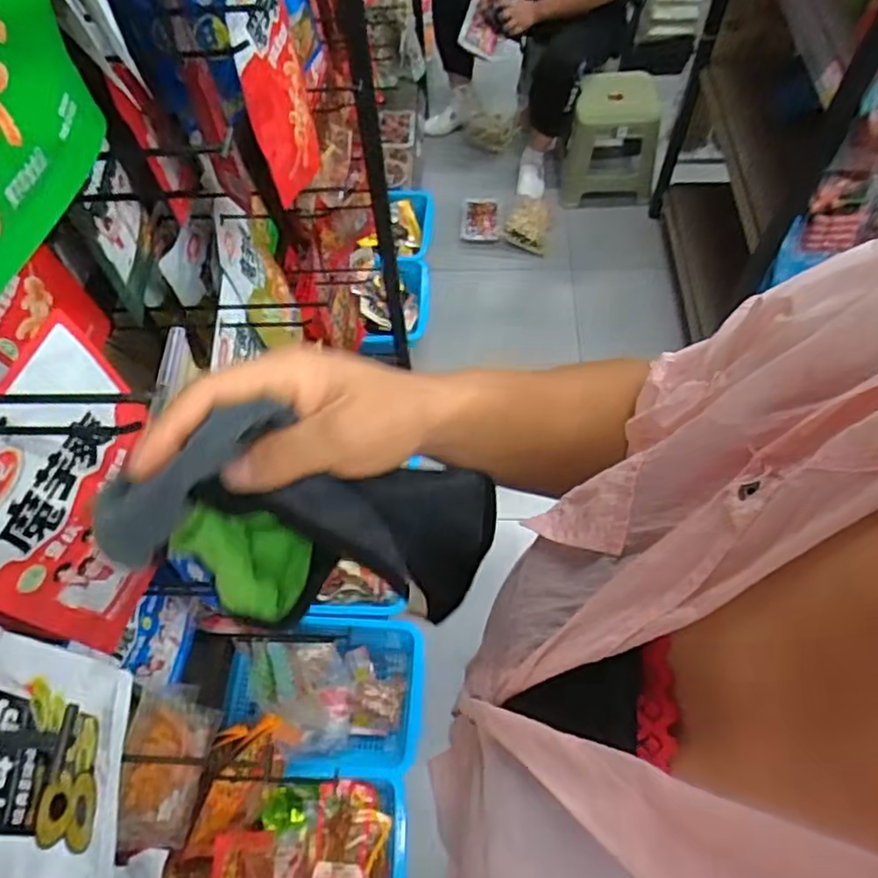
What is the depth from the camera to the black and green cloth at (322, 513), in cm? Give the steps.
Edge pixels: (116, 476), (462, 601)
Actual size across the line of sight ≈ 17.9 cm
Size in pixels = √((462 − 116)² + (601 − 476)²) = 368 px
Focal length ≈ 680 px
Depth = focal length × actual size / size in pixels = 680 × 17.9 / 368 = 33.1 cm
